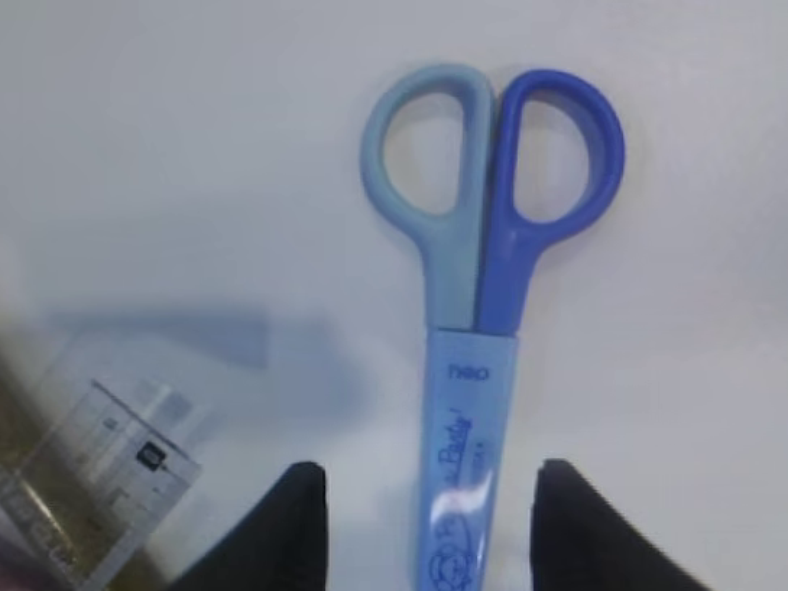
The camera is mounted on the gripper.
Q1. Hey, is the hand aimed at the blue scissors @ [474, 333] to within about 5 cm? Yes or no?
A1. Yes

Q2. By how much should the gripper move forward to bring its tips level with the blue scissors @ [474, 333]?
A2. 41 mm

